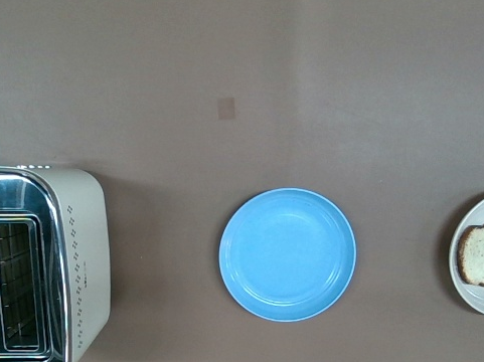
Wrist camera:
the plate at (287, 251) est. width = 19.9 cm
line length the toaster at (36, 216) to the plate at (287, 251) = 34.4 cm
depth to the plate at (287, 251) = 58.0 cm
